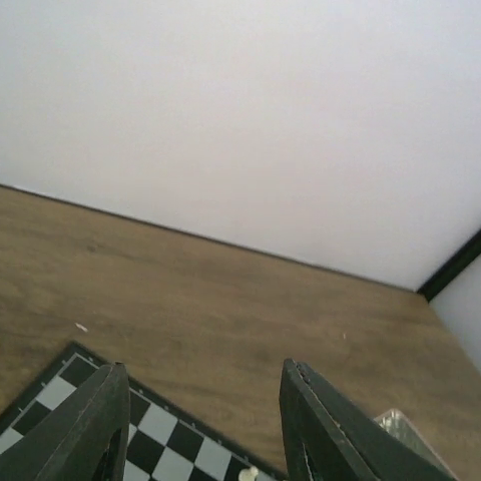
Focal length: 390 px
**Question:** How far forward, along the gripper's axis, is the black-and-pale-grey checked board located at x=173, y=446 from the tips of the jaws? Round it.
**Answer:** Looks like 0.19 m.

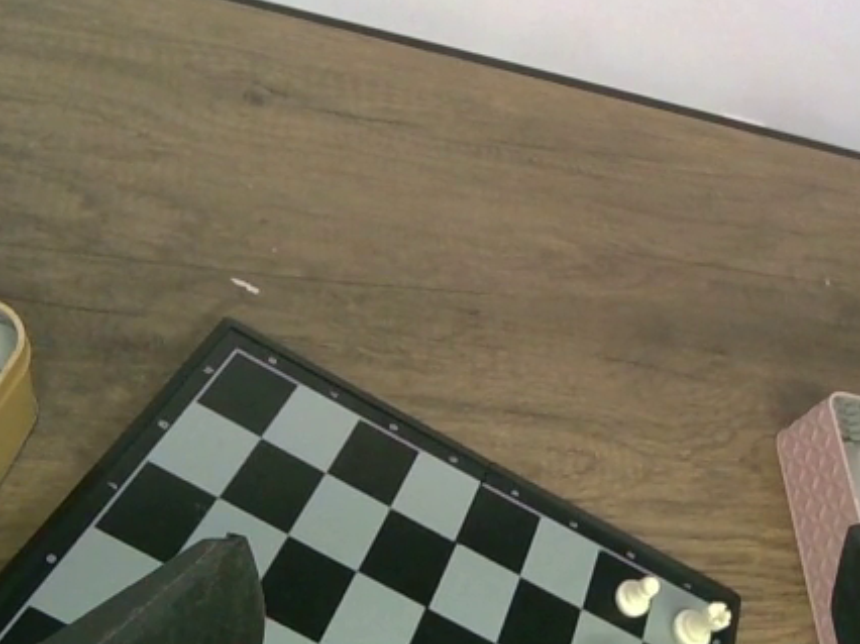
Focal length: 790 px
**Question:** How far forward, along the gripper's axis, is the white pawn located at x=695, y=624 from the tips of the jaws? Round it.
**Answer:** Looks like 0.19 m.

